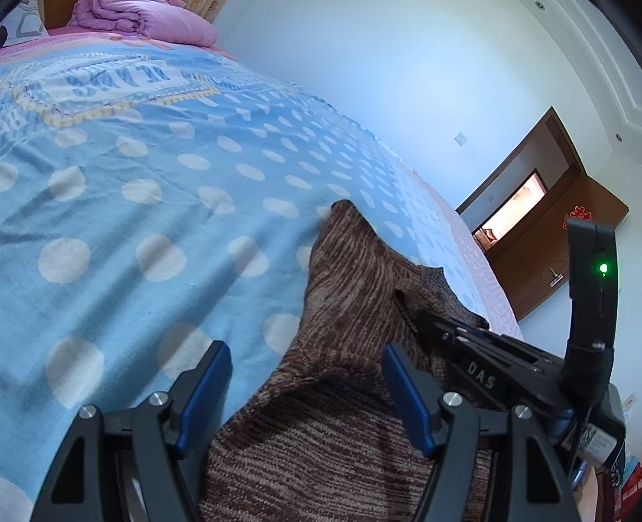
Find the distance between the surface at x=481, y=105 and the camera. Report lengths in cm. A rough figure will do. 159 cm
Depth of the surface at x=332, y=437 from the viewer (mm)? 102 mm
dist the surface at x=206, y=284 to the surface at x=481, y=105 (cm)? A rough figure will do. 239 cm
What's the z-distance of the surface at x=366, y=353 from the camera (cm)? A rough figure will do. 13 cm
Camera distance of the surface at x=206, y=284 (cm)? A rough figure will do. 13 cm
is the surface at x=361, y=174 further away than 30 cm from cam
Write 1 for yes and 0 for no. 1
